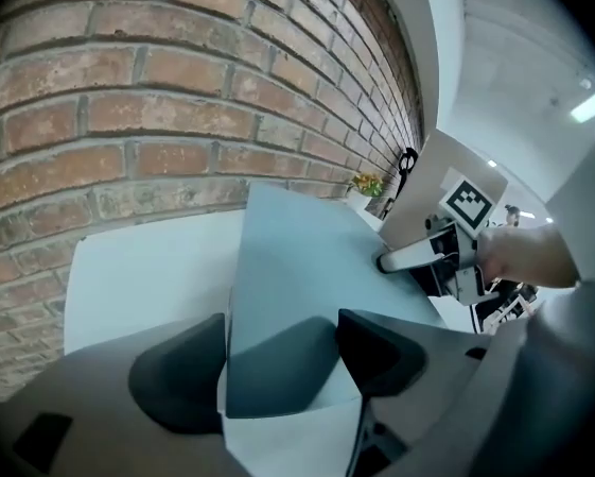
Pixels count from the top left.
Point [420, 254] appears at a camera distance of 6.7in.
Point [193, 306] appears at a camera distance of 5.8in.
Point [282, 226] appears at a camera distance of 5.8in.
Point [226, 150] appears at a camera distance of 8.6in.
